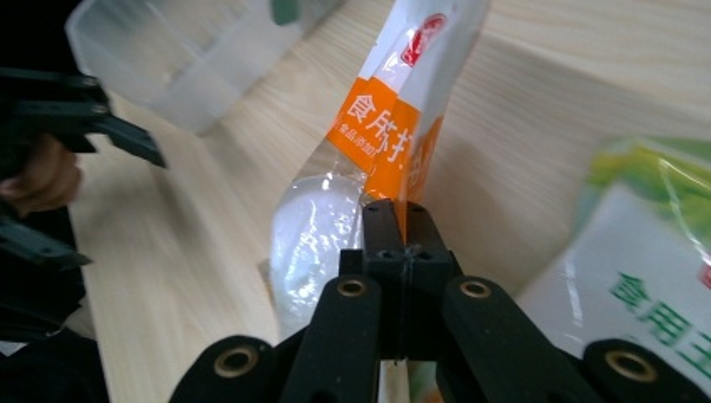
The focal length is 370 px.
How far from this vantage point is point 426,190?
0.209 metres

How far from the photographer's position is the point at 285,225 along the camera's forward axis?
16.1 centimetres

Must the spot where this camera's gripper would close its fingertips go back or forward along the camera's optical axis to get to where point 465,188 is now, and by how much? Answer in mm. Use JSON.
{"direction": "forward", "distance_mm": 87}

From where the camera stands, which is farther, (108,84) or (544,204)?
(108,84)

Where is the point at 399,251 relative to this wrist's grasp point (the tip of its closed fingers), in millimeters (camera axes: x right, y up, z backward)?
(1, -2, 32)

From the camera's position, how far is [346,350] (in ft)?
0.177

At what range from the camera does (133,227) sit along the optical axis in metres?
0.311

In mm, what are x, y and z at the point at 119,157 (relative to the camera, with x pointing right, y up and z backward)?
(-241, 47, -371)

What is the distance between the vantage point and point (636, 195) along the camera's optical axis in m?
0.124

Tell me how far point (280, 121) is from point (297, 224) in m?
0.156

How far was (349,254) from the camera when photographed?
0.095 m

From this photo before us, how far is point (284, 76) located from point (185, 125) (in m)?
0.094

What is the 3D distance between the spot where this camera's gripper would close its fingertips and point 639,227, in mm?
86

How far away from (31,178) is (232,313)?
6.58 inches

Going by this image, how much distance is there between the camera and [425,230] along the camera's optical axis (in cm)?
9.0

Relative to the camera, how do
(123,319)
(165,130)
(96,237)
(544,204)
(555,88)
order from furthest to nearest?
(165,130)
(96,237)
(123,319)
(555,88)
(544,204)

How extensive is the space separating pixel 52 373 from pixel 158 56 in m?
0.323

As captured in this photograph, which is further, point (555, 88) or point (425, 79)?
point (555, 88)

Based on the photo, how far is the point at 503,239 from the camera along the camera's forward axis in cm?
18.0

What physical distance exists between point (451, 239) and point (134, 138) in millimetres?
199

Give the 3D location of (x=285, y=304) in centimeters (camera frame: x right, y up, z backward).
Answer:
(-2.9, -4.3, -15.4)

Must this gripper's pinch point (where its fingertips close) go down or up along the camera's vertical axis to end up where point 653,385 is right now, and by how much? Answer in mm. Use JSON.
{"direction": "down", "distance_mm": 16}

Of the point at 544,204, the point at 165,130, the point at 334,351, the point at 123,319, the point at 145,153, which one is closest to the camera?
the point at 334,351

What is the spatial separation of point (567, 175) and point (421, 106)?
0.400ft

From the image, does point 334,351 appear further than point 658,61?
No

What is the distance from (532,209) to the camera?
0.590 feet

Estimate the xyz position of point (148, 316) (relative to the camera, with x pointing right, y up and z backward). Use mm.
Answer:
(-147, -81, -258)
